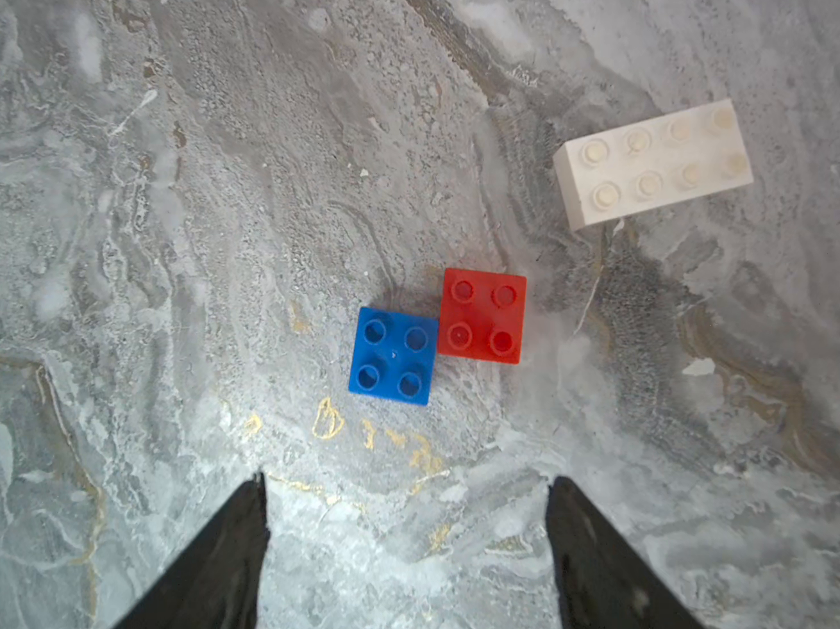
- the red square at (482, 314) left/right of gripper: right
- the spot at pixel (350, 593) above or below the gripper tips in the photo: below
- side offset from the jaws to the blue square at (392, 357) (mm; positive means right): -8
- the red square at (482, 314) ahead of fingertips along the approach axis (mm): 77
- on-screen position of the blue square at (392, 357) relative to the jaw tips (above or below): above
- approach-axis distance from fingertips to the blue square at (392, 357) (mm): 71
